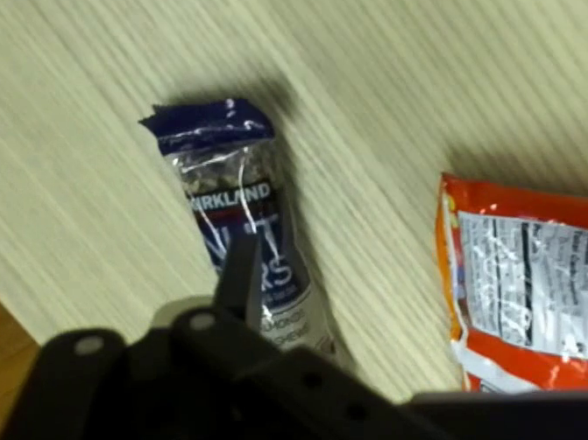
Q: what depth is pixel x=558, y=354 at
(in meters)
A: 0.195 m
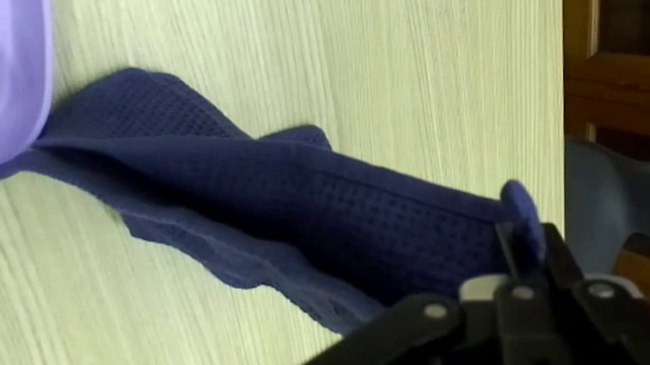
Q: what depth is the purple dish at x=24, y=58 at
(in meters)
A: 0.372 m
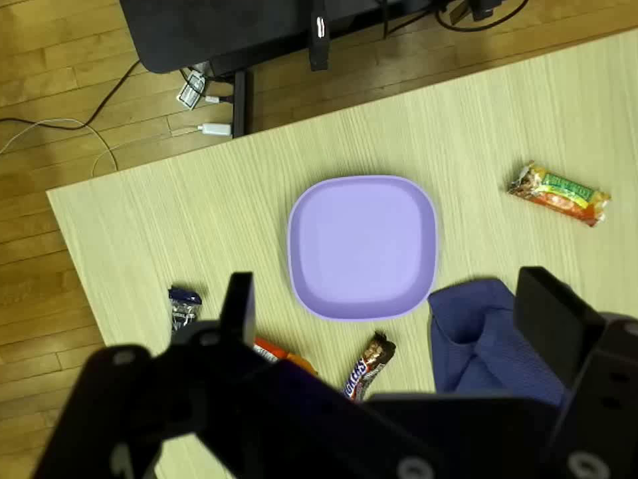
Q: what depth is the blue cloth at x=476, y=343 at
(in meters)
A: 0.633 m
